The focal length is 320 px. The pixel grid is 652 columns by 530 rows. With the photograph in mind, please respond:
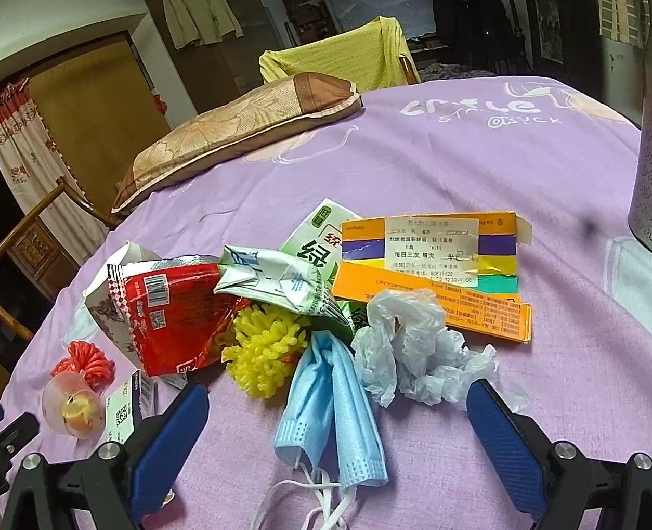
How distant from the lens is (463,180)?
0.852 ft

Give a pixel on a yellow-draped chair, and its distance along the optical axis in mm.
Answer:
[337, 53], 1044 mm

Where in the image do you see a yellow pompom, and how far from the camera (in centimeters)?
(264, 349), 14.1 centimeters

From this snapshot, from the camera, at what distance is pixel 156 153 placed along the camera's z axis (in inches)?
23.93

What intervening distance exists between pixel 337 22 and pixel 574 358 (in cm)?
533.8

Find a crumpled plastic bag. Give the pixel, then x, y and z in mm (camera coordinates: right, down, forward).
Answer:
(410, 349), at (34, 33, 121)

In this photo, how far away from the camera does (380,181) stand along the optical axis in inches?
12.34

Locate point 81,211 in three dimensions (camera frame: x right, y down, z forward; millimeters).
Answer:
(-1487, -365, 1522)

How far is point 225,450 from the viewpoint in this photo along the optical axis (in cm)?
14.7

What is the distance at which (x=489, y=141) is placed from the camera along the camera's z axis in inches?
12.36

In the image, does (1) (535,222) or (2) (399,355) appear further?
(1) (535,222)

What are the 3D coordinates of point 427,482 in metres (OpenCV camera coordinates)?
(0.042, 0.090, 0.106)

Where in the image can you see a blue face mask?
[331,406]

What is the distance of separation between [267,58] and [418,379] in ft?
4.39

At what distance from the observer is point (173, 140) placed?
611 millimetres

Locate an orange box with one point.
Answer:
[435, 271]

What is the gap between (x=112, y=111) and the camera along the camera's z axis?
172.5 centimetres

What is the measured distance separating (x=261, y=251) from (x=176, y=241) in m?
0.28

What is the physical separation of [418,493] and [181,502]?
0.13 metres

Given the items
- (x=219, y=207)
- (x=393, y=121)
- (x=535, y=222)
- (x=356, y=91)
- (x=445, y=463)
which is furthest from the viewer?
(x=356, y=91)

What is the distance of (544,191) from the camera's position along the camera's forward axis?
21.5 cm

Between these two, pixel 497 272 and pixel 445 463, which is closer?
pixel 445 463
